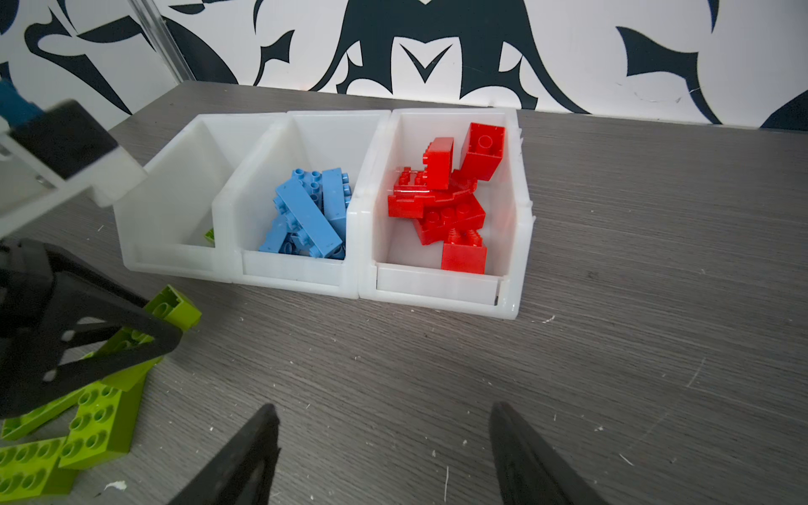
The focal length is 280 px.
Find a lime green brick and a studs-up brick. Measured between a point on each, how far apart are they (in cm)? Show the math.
Lime green brick: at (102, 425), depth: about 20.2 cm
Studs-up brick: at (464, 249), depth: about 20.8 cm
Difference in the image plane: about 28.6 cm
Depth difference = 20.8 - 20.2 = 0.6 cm
Straight-line distance = sqrt(difference in the image plane^2 + depth difference^2) = sqrt(28.6^2 + 0.6^2) = 28.6 cm
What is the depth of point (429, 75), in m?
0.48
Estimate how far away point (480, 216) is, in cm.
26.7
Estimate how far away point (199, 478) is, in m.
0.06
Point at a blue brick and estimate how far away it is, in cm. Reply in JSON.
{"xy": [307, 223], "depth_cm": 23.8}
